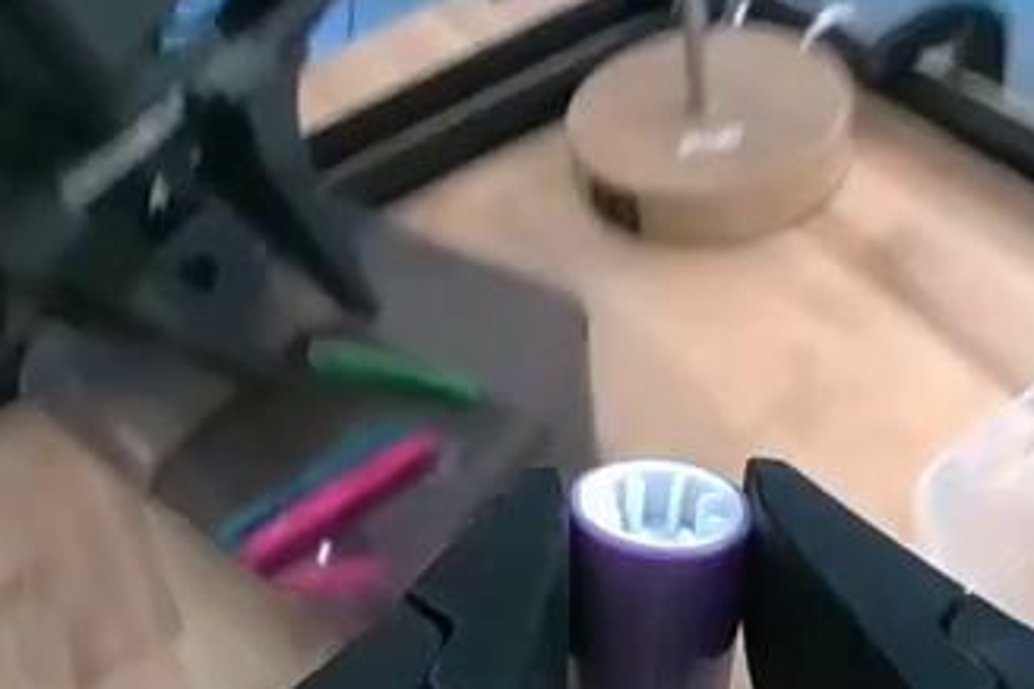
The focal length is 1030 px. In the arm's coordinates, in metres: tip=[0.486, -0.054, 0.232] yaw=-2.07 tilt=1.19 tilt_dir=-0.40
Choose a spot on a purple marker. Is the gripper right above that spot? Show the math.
Purple marker: at (652, 589)
Spot straight below the gripper: (665, 506)
Offset right in the image ≈ 0.000 m
Offset up in the image ≈ -0.017 m
Image right, in the arm's axes = (cos(yaw), sin(yaw)) = (cos(-2.07), sin(-2.07)) = (-0.479, -0.878)
Image up, in the arm's axes = (-sin(yaw), cos(yaw)) = (0.878, -0.479)
Move = offset right * image right + offset up * image up = 0.000 * (-0.479, -0.878) + (-0.017) * (0.878, -0.479) = (-0.015, 0.008) m
Target = tip + move = (0.486, -0.054) + (-0.015, 0.008) = (0.471, -0.046) m
Distance to move = sqrt((-0.015)^2 + 0.008^2) = 0.017 m
Lined up (within 0.02 m)? 0.017 < 0.02, so yes
